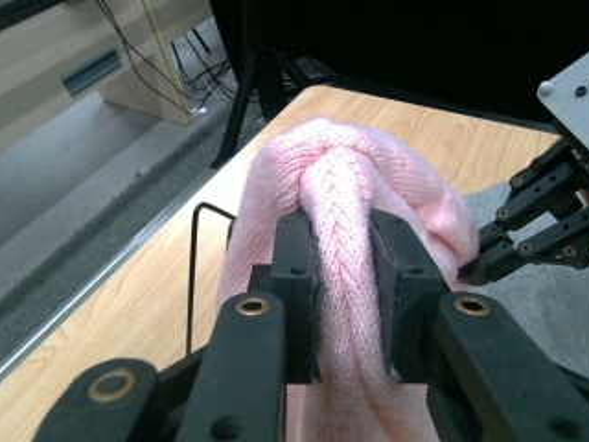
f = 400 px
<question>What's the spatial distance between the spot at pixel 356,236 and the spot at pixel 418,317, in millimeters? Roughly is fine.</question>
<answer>Looks like 22 mm.</answer>
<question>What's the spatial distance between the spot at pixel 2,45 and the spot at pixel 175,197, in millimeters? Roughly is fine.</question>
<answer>Looks like 627 mm.</answer>
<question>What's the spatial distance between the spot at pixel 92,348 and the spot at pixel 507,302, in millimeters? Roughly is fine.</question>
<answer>Looks like 380 mm.</answer>
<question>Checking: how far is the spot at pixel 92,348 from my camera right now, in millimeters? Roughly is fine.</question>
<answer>About 376 mm from the camera.</answer>
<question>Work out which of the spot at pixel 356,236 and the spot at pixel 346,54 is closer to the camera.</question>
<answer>The spot at pixel 356,236 is closer.</answer>
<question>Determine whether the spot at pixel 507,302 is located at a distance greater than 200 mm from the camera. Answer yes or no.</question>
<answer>Yes</answer>
